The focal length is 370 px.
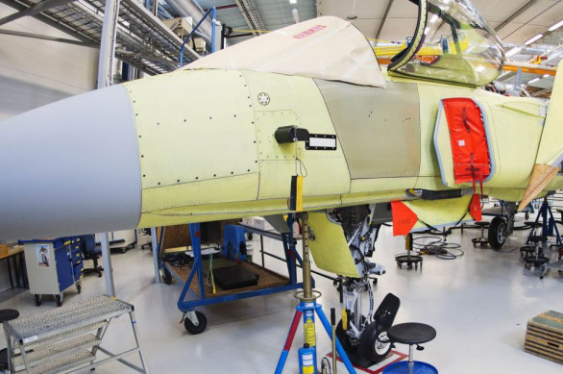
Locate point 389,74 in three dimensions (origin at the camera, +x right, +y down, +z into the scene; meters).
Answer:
(0.98, -0.98, 3.17)

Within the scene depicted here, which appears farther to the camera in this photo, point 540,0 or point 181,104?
point 540,0

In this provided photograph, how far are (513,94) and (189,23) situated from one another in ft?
20.6

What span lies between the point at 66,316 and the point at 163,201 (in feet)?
6.66

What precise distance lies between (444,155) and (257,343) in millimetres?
3194

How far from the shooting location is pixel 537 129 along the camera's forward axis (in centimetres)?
355

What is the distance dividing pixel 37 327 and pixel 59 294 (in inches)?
136

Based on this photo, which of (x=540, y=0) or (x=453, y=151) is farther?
(x=540, y=0)

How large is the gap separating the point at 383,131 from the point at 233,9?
10.8 meters

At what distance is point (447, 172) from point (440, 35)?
4.25 feet

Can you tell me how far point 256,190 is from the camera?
7.90 ft

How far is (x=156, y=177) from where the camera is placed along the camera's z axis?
212cm

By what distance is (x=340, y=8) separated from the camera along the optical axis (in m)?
11.9

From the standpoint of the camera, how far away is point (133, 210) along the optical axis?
2.13m

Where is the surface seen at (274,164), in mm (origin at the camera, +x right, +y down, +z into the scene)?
(-22, -137, 2426)

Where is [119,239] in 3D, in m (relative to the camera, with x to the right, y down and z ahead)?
(-4.00, 1.39, 10.00)

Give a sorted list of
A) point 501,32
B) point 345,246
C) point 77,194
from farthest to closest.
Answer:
point 501,32 → point 345,246 → point 77,194

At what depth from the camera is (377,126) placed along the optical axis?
2.86 metres

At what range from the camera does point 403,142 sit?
2.97 meters

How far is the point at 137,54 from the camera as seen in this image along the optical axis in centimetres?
748

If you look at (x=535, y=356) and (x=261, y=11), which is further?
(x=261, y=11)

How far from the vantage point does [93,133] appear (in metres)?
2.05

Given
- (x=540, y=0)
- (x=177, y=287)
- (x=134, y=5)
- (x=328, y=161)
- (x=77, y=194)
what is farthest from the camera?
(x=540, y=0)
